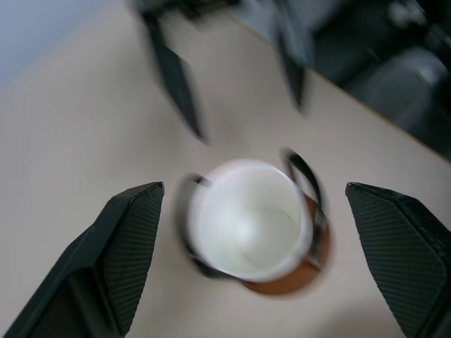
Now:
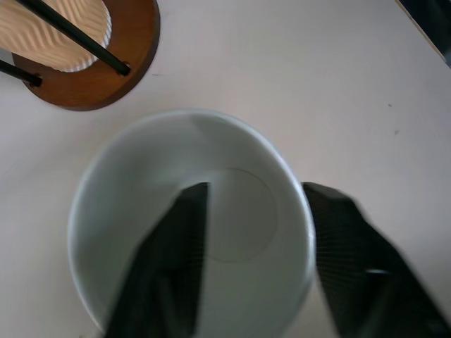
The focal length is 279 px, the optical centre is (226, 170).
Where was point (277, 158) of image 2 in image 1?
moved
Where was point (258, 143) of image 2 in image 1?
moved
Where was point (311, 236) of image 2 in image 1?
moved
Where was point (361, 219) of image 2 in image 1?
on the gripper
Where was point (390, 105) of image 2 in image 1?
out of view
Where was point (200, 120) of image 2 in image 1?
moved
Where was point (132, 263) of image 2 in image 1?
on the gripper
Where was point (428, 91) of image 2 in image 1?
out of view
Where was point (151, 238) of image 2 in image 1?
on the gripper
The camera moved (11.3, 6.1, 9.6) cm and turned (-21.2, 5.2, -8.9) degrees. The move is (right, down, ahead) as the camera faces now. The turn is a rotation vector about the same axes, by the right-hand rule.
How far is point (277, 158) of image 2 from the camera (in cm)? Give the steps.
Same point in image 1: it moved, so can't triangulate
Estimated depth ~ 7.9 cm
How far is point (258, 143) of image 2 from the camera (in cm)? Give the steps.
Same point in image 1: it moved, so can't triangulate
Estimated depth ~ 8.3 cm
